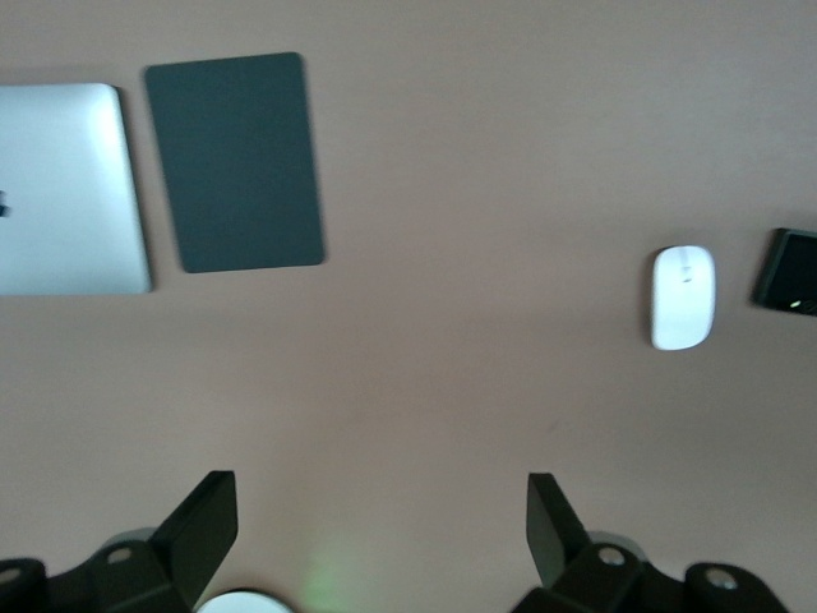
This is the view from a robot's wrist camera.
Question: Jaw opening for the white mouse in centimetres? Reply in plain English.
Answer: That'd be about 6.4 cm.

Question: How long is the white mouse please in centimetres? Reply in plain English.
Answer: Looks like 10.8 cm.

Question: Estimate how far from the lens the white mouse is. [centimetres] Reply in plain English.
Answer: It's 49.7 cm away.

